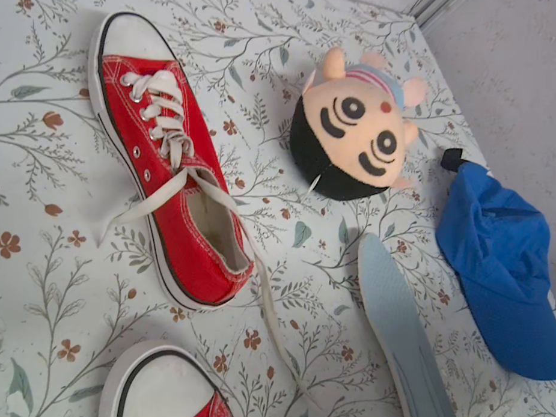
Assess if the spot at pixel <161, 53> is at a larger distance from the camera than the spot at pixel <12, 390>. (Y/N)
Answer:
Y
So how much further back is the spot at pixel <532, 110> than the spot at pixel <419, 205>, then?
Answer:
19 cm
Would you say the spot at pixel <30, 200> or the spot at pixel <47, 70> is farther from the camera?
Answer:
The spot at pixel <47, 70>
